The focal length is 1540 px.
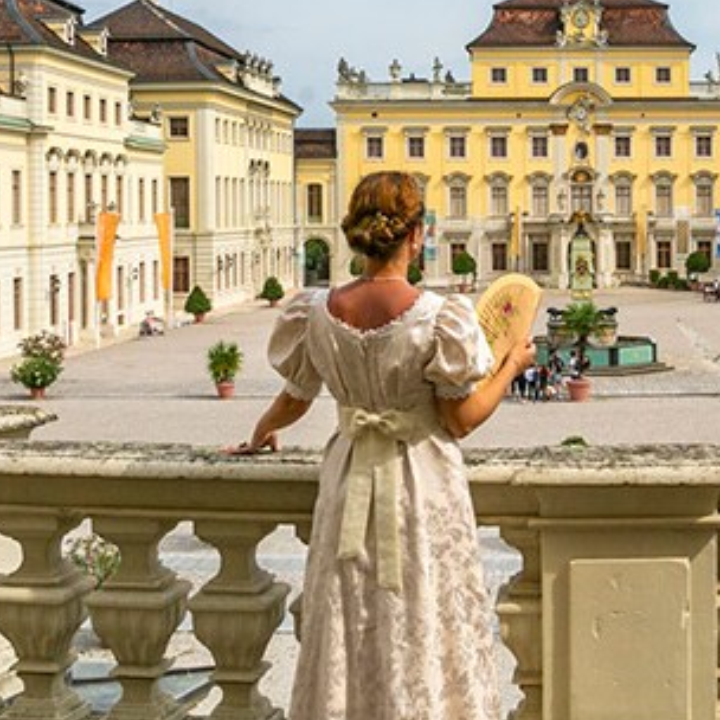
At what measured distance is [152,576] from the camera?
11.5ft

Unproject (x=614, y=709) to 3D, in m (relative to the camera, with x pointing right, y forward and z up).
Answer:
(0.53, 3.36, -0.73)

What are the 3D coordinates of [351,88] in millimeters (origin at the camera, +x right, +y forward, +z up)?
(-384, 72696, 12881)

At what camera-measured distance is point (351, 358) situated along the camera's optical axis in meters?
3.02

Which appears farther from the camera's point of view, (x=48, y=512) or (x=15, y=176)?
(x=15, y=176)

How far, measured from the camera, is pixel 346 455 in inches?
121

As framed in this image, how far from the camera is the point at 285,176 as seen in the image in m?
73.7

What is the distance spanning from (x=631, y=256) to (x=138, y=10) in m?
27.1

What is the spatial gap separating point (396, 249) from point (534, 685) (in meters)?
1.02

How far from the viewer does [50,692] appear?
3.56 metres

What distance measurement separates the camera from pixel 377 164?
7186 cm

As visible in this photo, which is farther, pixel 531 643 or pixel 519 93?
pixel 519 93

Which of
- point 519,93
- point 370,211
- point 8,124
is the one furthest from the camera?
point 519,93

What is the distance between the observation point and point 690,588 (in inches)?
131

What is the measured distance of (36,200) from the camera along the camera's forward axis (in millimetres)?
39093

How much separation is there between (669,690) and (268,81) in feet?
224

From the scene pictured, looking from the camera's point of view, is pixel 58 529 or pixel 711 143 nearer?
pixel 58 529

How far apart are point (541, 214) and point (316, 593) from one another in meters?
70.9

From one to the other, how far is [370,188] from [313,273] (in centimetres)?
7445

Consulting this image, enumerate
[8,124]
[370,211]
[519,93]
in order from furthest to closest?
[519,93], [8,124], [370,211]

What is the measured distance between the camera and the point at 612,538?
3.31 metres

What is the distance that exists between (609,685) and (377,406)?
829 mm

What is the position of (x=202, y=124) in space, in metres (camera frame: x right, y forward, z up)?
(-5.89, 57.04, 8.81)
